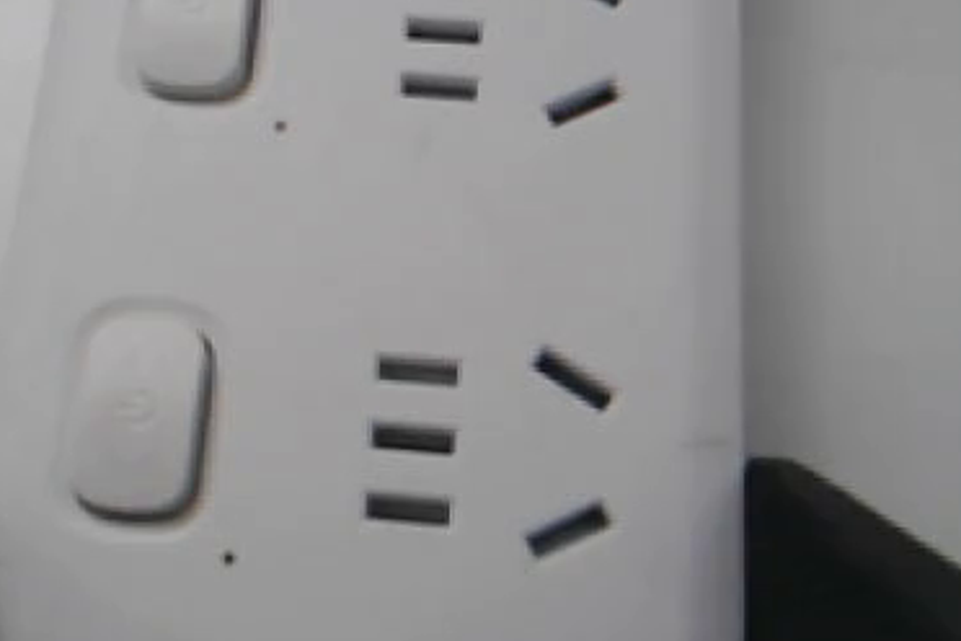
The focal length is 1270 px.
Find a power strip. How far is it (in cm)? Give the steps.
Pixel: (352, 497)
Edge pixels: (11, 275), (737, 275)
Span in the image = 737 - 11 = 726 px
True span ≈ 6.2 cm
Depth = focal length × true span / span in the image = 1270 × 6.2 / 726 = 10.8 cm
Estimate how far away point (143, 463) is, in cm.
10.3
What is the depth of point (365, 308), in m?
0.107
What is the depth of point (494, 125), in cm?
11.2
